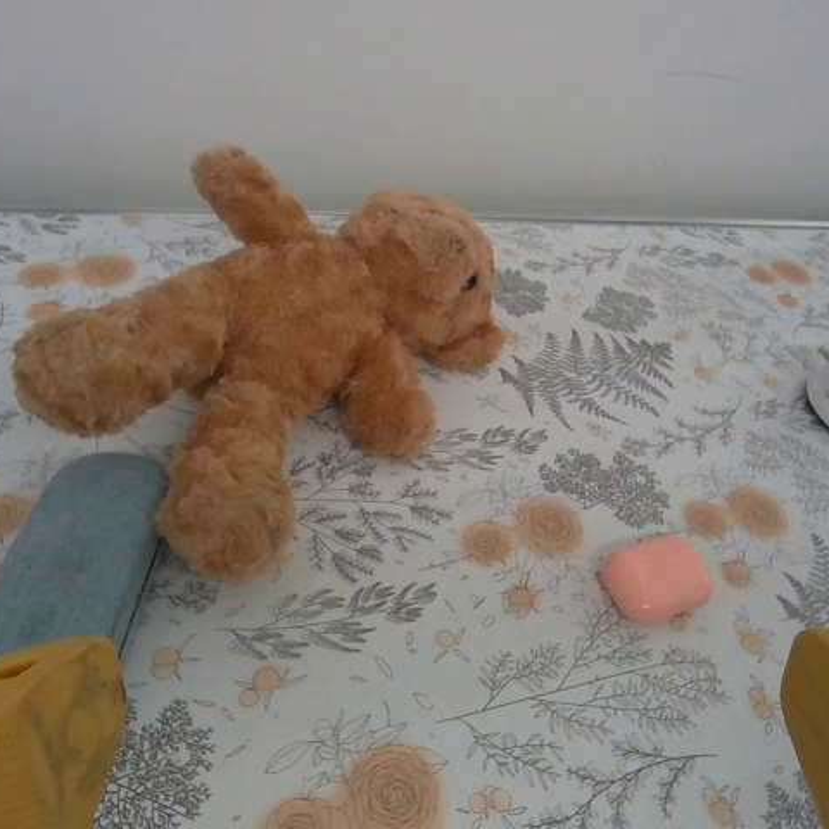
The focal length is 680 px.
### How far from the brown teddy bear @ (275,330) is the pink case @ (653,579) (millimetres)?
250

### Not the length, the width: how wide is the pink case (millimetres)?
41

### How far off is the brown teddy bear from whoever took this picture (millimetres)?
381

